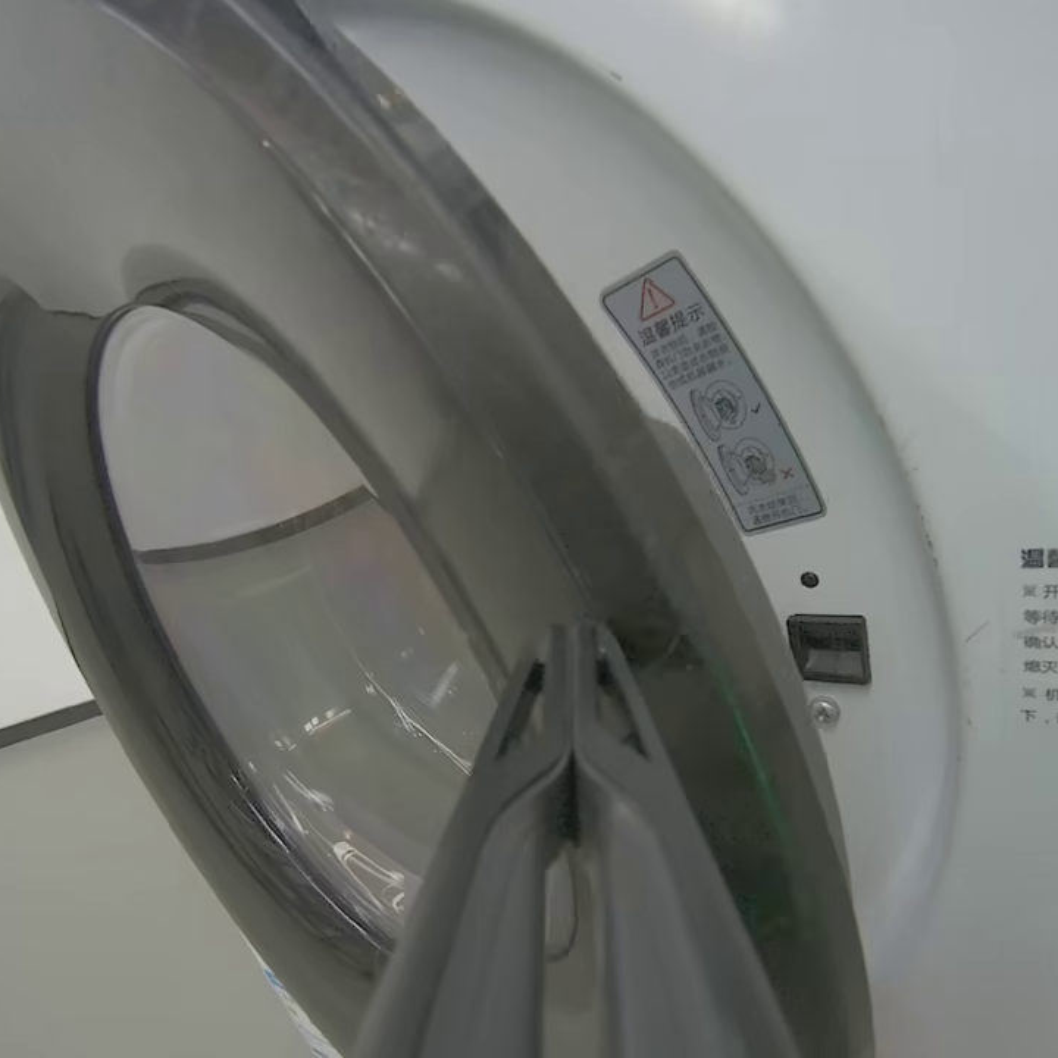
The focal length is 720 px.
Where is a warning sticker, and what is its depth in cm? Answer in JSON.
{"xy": [659, 306], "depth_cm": 22.1}
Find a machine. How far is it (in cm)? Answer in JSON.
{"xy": [725, 325], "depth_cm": 21.3}
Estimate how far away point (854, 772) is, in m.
0.26
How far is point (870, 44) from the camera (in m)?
0.15
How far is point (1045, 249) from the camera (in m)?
0.15
